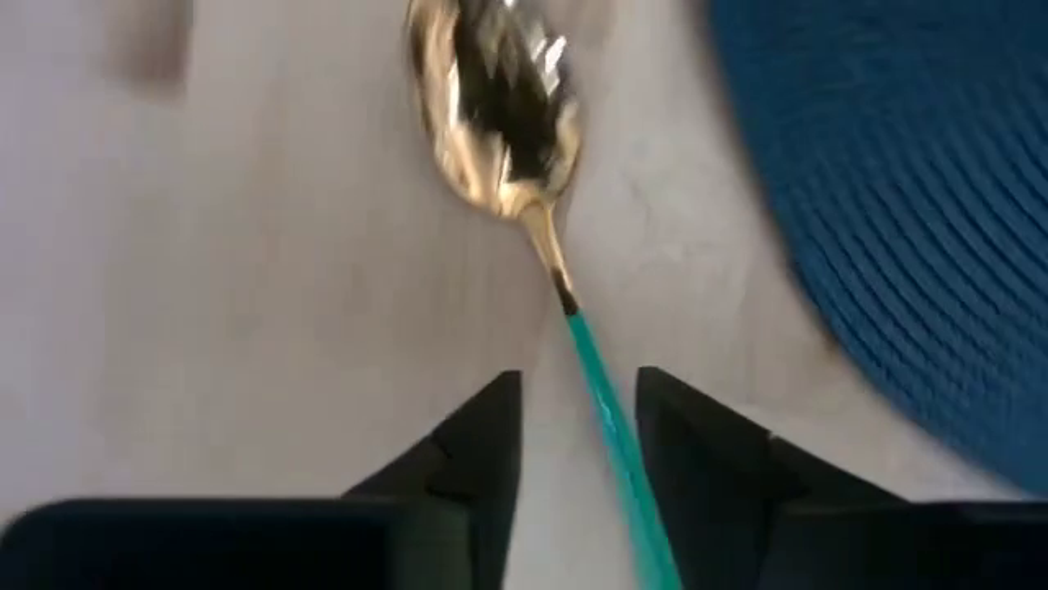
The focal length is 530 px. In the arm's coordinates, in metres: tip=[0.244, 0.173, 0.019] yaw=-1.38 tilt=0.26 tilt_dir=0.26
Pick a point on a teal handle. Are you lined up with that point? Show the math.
Teal handle: at (605, 394)
Spot straight below the gripper: (570, 362)
Offset right in the image: about 0.008 m
Offset up in the image: about -0.009 m
Image right, in the arm's axes = (cos(yaw), sin(yaw)) = (cos(-1.38), sin(-1.38)) = (0.190, -0.982)
Image up, in the arm's axes = (-sin(yaw), cos(yaw)) = (0.982, 0.190)
Move = offset right * image right + offset up * image up = 0.008 * (0.190, -0.982) + (-0.009) * (0.982, 0.190) = (-0.007, -0.010) m
Target = tip + move = (0.244, 0.173) + (-0.007, -0.010) = (0.237, 0.163) m
Distance to move = sqrt((-0.007)^2 + (-0.010)^2) = 0.012 m
Lined up (within 0.02 m)? 0.012 < 0.02, so yes
